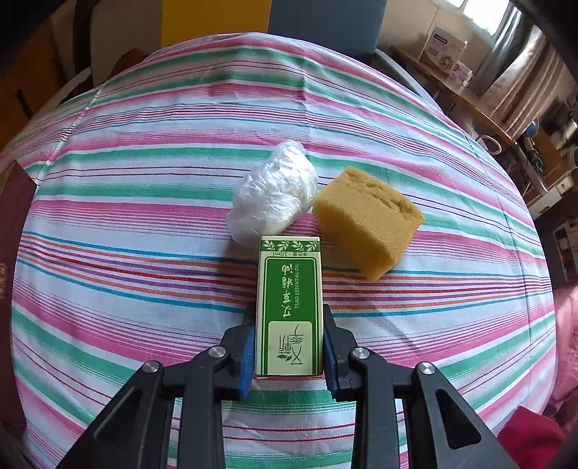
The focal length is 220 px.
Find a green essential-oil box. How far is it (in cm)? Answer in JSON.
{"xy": [289, 307], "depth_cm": 10.1}
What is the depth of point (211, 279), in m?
0.132
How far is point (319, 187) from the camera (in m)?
0.169
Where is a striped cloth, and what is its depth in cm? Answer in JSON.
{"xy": [145, 202], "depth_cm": 14.4}
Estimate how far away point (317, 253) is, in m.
0.111
